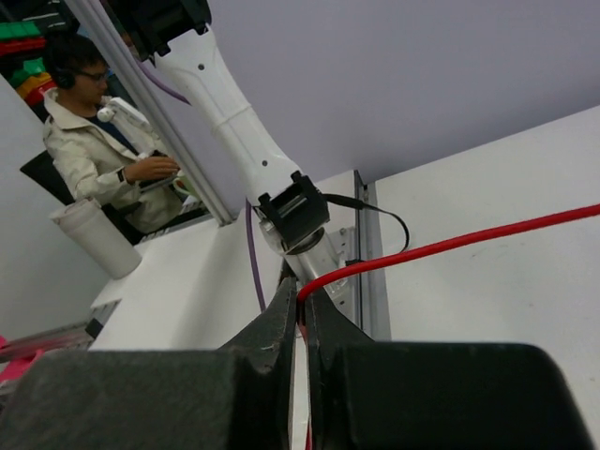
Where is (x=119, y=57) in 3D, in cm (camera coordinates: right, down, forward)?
(-31.4, -28.9, 61.9)

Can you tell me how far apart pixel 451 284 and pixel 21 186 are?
2314mm

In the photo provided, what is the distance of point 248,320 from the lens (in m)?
0.536

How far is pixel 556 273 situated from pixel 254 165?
34.3cm

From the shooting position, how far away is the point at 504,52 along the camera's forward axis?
59.0cm

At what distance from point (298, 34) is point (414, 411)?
671 millimetres

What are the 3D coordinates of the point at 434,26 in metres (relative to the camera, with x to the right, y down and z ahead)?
(0.207, -0.320, 0.581)

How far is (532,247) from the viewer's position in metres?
0.425

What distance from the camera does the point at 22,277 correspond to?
5.947ft

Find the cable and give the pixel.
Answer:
[469, 242]

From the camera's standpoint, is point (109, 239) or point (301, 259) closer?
point (301, 259)

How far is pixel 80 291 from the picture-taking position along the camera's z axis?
2.094 m

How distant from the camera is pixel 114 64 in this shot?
62.6cm

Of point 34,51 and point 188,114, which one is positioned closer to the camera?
point 188,114

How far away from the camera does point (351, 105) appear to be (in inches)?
26.38

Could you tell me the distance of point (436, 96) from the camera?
642 mm

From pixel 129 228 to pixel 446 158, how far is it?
4.726ft

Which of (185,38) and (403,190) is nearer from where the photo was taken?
(185,38)
